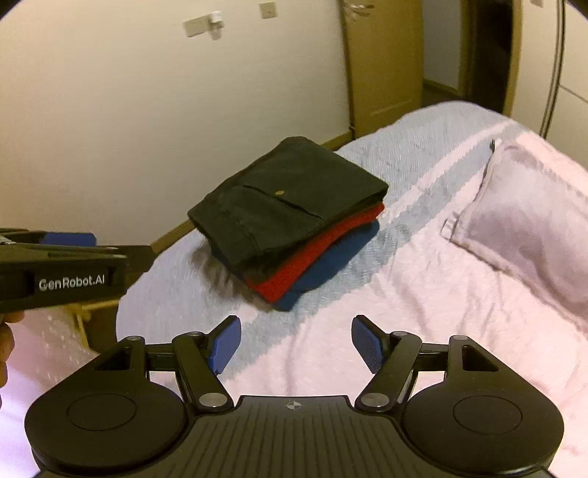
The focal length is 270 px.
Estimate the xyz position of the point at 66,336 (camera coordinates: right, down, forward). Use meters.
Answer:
(-0.951, 0.385, 0.796)

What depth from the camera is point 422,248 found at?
48.9 cm

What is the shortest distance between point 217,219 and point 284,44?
1.10 meters

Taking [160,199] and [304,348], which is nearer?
[304,348]

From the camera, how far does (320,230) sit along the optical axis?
41.1 centimetres

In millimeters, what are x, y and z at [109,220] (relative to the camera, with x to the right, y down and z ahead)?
(-862, -98, 1079)

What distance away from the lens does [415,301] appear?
1.388 feet

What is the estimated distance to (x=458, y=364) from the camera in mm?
64

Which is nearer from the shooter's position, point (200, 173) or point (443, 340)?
point (443, 340)

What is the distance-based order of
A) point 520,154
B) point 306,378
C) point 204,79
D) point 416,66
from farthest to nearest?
point 416,66
point 204,79
point 520,154
point 306,378

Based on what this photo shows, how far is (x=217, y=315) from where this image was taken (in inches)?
17.27

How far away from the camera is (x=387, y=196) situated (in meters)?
0.59

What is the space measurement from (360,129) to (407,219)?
1193 millimetres

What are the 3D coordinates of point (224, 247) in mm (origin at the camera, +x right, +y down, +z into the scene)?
(-92, 11, 358)

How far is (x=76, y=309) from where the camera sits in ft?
3.05

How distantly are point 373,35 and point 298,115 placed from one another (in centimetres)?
64.3

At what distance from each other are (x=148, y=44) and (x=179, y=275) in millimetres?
921

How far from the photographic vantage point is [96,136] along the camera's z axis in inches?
32.74

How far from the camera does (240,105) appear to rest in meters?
1.15

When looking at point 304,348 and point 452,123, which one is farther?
point 452,123

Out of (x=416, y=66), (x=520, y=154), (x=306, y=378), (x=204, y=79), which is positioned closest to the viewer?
(x=306, y=378)

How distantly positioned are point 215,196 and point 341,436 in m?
0.42

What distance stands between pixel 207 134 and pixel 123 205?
508mm
